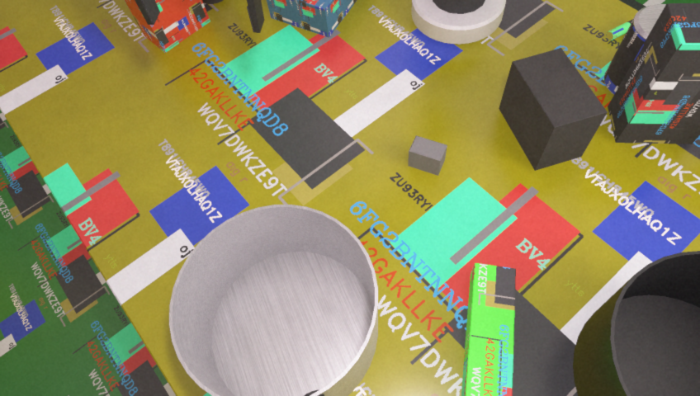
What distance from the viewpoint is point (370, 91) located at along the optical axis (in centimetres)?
74.2

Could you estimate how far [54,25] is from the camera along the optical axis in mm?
867

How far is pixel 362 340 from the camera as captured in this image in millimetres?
561

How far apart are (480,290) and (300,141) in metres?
0.323

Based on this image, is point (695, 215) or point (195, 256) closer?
point (195, 256)

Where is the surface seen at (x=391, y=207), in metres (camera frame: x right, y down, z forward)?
(0.054, 0.012, 0.645)

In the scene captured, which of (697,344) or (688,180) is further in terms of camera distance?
(688,180)

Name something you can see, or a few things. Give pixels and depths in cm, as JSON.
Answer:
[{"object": "box", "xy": [550, 108], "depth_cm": 58.8}, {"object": "pot", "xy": [276, 306], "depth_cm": 58.8}, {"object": "battery", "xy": [618, 30], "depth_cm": 74.7}]

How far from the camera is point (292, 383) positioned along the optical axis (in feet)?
1.786

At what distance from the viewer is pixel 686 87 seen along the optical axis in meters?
0.570

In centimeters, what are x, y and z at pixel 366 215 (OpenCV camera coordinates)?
(2.2, 2.3, 64.2)

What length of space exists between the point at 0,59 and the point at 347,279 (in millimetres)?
705

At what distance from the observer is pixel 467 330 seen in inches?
21.55

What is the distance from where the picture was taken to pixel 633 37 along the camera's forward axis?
24.80 inches

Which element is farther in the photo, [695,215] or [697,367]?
[695,215]

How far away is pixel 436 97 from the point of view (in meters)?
0.728

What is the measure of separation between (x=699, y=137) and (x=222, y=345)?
66.1 centimetres

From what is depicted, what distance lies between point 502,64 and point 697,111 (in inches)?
10.14
